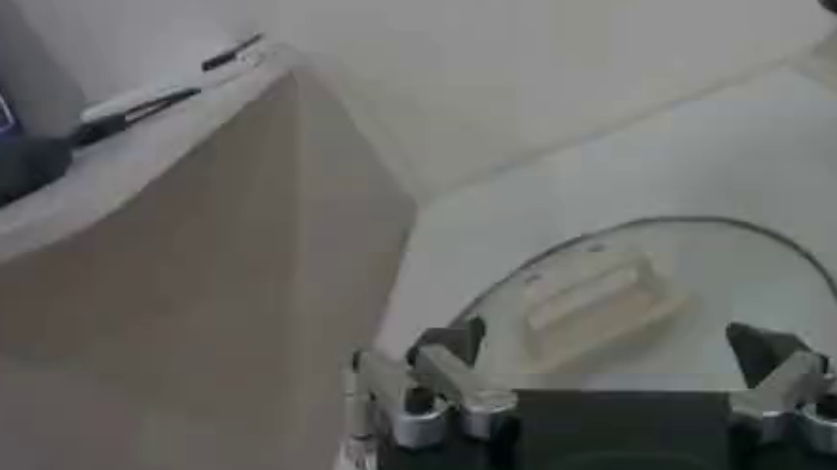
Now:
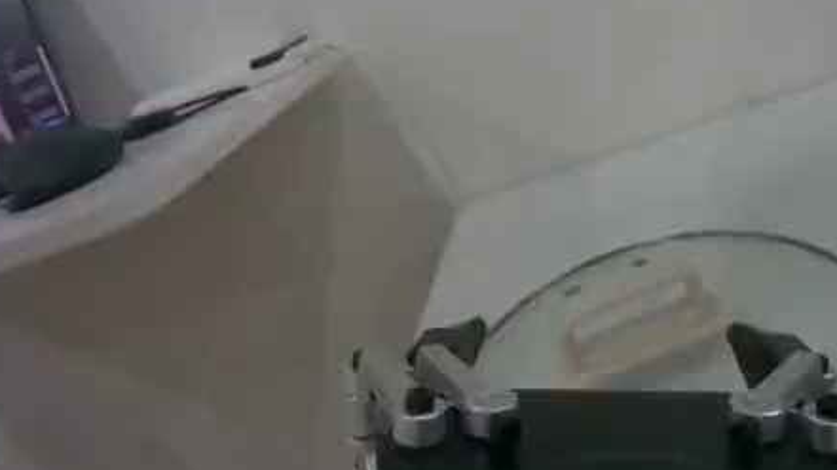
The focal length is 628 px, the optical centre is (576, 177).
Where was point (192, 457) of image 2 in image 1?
[160, 466]
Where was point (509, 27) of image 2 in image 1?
[465, 22]
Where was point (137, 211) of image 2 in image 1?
[84, 217]
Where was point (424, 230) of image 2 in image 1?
[387, 227]
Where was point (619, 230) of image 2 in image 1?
[578, 220]
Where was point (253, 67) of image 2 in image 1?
[205, 68]
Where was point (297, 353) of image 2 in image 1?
[263, 356]
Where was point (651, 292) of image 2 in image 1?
[604, 279]
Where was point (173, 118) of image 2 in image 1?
[124, 123]
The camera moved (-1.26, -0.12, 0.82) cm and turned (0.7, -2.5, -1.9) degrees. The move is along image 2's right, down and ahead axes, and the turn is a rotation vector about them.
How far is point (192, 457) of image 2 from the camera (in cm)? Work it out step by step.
Match in image 1: (160, 466)
Lens distortion: small
Corrected for the turn = (160, 466) rotated by (-0.7, 2.5, 1.9) degrees = (187, 454)
Shift in x = 187 - 192 = -5 px, too small to triangulate
Depth: about 83.2 cm
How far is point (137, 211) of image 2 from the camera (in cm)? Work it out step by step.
Match in image 1: (84, 217)
Lens distortion: small
Corrected for the turn = (84, 217) rotated by (-0.7, 2.5, 1.9) degrees = (125, 208)
Shift in x = 125 - 137 = -12 px
Pixels from centre = 125 - 576 = -451 px
Depth = (focal length * move right - pixels from centre * move ahead) / shift = (628 * (-1.26) - (-451) * 0.82) / (-12) = (-791.28 - (-369.82)) / (-12) = -421.46 / (-12) = 35.1 cm
